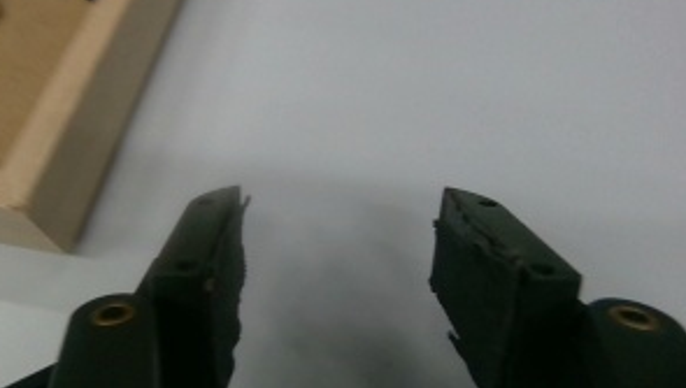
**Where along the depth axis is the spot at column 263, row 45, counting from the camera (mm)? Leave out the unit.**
168

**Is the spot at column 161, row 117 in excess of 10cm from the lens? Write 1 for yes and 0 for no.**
1

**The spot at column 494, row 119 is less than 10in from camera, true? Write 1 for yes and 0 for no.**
1

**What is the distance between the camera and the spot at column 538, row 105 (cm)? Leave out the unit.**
16

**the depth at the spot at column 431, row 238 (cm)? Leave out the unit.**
14

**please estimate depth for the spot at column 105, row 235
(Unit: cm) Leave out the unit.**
13

